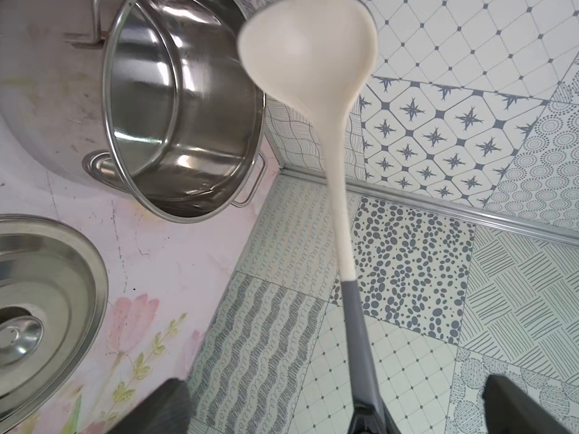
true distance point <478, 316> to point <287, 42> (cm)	79.3
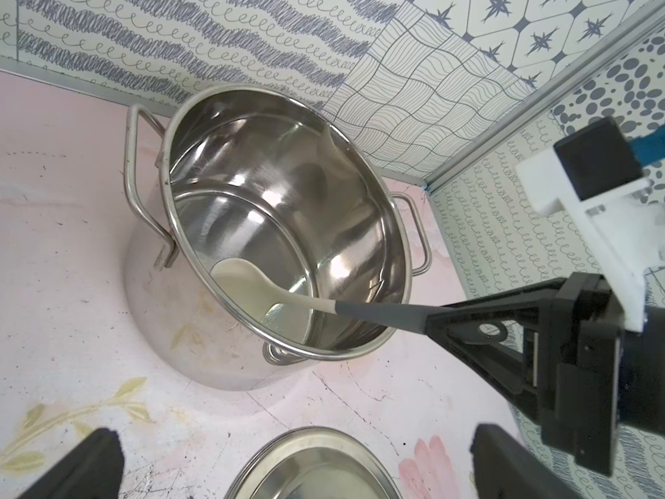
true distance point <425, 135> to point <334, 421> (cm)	54.8
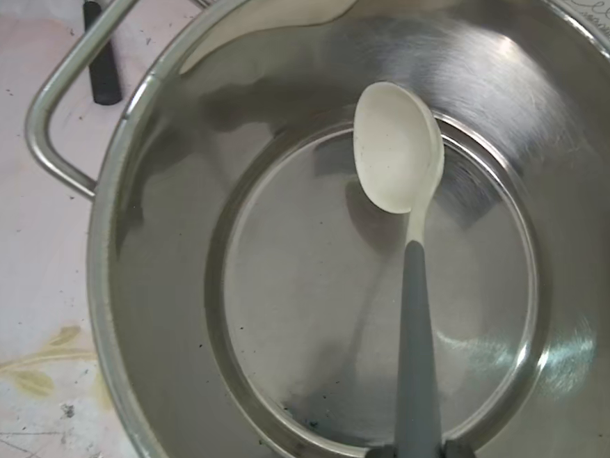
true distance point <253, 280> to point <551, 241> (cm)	22.6
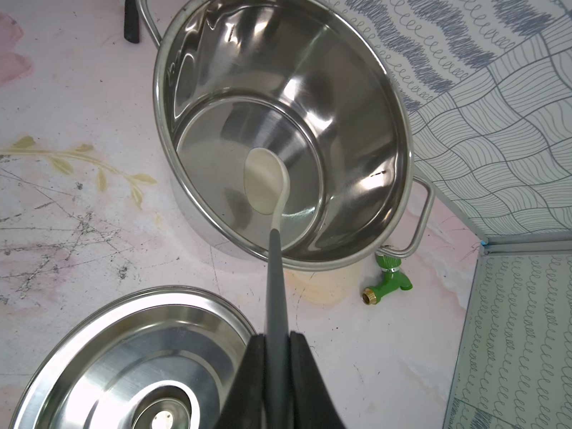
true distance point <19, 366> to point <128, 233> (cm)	15.3
